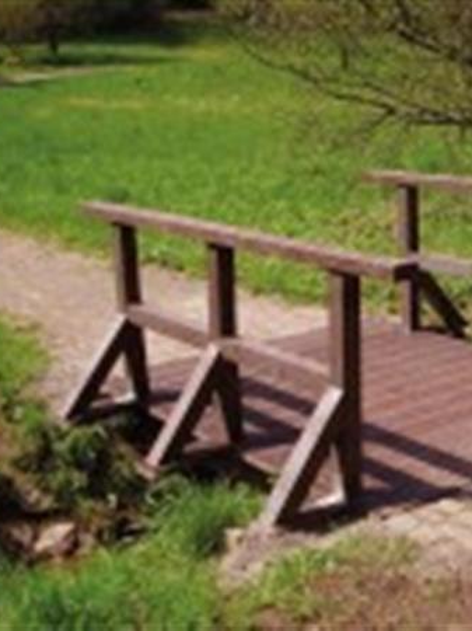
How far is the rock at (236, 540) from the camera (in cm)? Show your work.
Edges: (231, 527), (231, 551)
Actual size ≈ 10.2 cm
Apparent size = 551 − 527 = 24 px
Focal length ≈ 1400 px
Depth = focal length × actual size / apparent size = 1400 × 10.2 / 24 = 595.0 cm
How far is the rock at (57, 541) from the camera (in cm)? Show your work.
Edges: (34, 540), (77, 540)
Actual size ≈ 20.4 cm
Apparent size = 77 − 34 = 43 px
Depth = focal length × actual size / apparent size = 1400 × 20.4 / 43 = 664.2 cm
